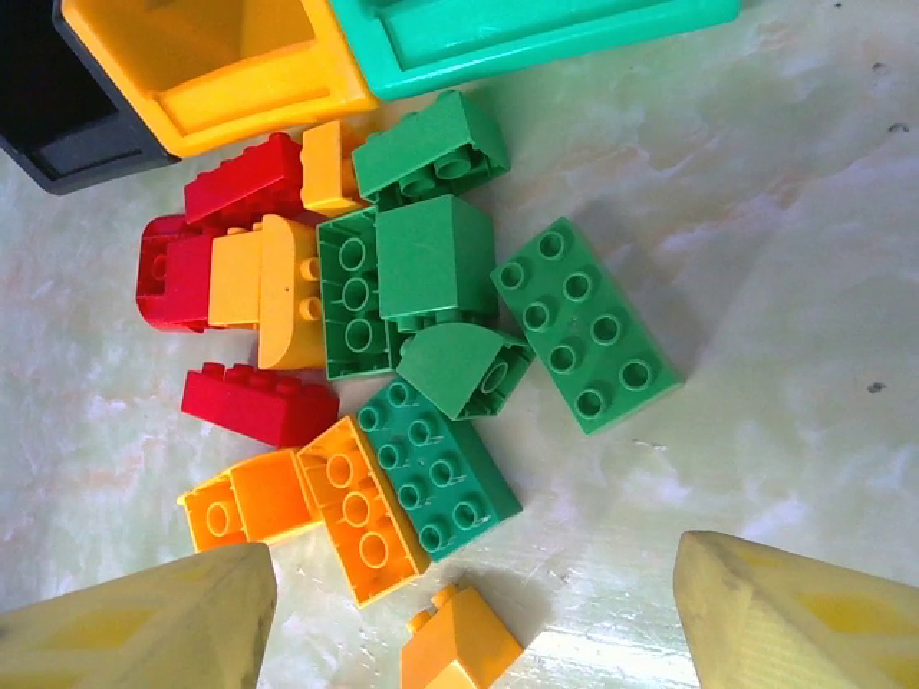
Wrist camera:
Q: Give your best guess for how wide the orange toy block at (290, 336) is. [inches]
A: 1.0 in
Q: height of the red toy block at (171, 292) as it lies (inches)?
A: 1.2 in
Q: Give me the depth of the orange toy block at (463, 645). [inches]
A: 7.1 in
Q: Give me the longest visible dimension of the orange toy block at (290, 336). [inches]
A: 2.4 in
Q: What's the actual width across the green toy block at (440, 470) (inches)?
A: 1.4 in
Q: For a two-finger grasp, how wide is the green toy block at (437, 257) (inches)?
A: 1.7 in
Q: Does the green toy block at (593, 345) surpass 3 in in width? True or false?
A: false
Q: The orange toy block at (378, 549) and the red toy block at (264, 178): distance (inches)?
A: 6.1 in
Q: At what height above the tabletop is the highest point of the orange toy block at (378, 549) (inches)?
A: 1.0 in
